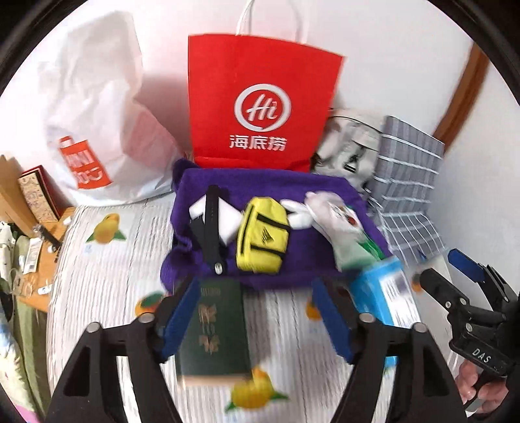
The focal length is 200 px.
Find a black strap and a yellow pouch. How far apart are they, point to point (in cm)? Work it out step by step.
Black strap: pixel (211, 224), depth ≈ 28.7 cm
Yellow pouch: pixel (261, 239), depth ≈ 28.7 cm
Offset in the image plane ≈ 7.6 cm
Depth offset = 28.7 − 28.7 = 0.0 cm
Straight-line distance = √(offset in the image plane² + depth offset²) = √(7.6² + 0.0²) = 7.6 cm
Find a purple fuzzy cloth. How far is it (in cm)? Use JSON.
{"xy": [292, 263], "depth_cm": 30.0}
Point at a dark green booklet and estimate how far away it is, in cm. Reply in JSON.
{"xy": [216, 332], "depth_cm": 18.1}
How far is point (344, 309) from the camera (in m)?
0.079
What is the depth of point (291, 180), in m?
0.379
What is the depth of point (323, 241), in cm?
33.0
